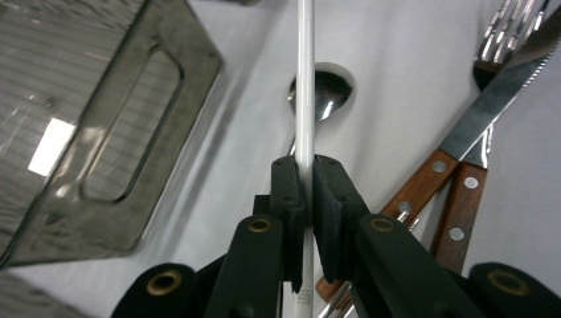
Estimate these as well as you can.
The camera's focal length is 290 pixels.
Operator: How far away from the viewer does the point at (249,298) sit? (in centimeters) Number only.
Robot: 4.9
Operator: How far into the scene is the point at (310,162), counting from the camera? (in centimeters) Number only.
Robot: 10.0
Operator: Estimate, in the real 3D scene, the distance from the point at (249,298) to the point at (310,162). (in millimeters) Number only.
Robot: 59
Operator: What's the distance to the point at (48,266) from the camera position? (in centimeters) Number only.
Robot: 19.0
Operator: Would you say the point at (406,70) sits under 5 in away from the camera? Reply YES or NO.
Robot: NO
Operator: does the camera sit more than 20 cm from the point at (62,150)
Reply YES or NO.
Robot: NO
